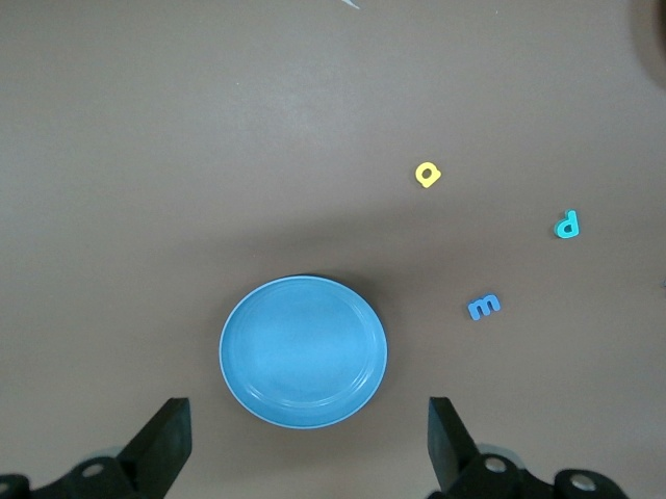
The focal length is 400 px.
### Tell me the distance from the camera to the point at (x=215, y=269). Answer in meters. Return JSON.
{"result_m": 0.474}

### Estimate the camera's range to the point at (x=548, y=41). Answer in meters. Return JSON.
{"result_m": 0.428}

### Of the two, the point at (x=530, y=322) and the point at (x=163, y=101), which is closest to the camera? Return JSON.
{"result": "point at (x=163, y=101)"}

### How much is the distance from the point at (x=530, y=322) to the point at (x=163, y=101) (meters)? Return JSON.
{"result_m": 0.501}

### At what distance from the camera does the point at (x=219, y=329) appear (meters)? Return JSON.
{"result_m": 0.491}

